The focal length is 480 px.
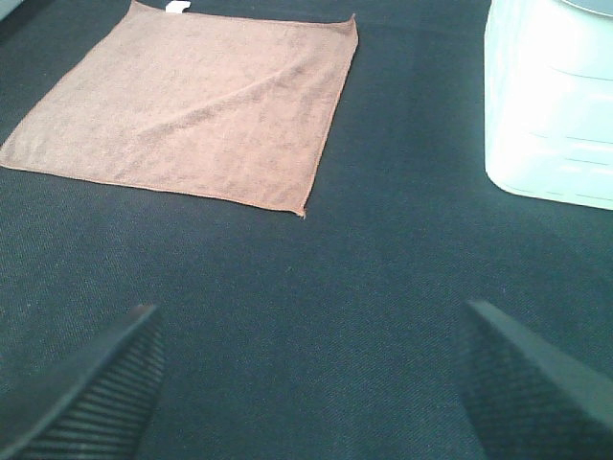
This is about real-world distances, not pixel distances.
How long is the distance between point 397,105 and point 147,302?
0.346 meters

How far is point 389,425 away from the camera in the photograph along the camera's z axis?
0.342 m

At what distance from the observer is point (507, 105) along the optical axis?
42.5cm

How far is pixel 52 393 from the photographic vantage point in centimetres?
7.8

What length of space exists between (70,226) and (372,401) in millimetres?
310

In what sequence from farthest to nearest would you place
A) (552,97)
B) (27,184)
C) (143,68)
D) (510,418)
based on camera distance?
(143,68), (27,184), (552,97), (510,418)

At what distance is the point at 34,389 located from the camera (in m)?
0.081

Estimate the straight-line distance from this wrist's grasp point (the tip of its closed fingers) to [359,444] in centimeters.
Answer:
25.1

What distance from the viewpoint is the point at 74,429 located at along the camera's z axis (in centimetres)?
7.6

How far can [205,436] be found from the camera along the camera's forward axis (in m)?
0.336

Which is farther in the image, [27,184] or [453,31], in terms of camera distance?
[453,31]

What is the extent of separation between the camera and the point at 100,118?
0.541 m

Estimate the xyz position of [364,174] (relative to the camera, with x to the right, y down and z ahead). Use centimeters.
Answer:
(5.9, -4.0, 48.9)

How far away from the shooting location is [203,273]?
417mm

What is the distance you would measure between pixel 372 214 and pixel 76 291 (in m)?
0.270

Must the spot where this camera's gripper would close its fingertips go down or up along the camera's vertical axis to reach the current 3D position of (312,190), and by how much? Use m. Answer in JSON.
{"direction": "up", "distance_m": 0.055}

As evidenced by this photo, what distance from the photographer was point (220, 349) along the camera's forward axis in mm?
376

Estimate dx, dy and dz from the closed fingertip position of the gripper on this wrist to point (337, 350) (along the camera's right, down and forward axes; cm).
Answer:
(2.4, 7.5, 25.4)

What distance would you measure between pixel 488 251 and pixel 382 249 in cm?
9.5

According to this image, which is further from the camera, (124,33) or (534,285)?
(124,33)

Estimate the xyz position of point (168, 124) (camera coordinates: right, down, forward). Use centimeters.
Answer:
(-15.4, -9.9, 53.4)

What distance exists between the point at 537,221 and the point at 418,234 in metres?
0.114

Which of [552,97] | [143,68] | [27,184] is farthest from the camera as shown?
[143,68]

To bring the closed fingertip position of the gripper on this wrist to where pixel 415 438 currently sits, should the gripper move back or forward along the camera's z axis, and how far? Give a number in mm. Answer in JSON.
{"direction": "forward", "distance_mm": 216}

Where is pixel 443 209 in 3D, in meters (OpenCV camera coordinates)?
(0.132, -0.004, 0.462)

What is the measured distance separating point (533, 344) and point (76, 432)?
0.083 m

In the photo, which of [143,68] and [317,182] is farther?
[143,68]
